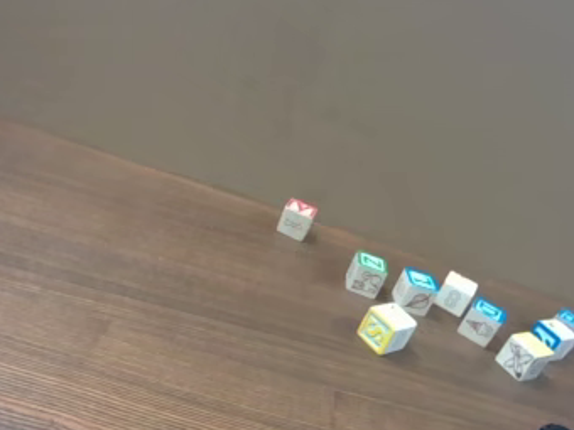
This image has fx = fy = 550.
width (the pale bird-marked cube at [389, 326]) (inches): 1.6
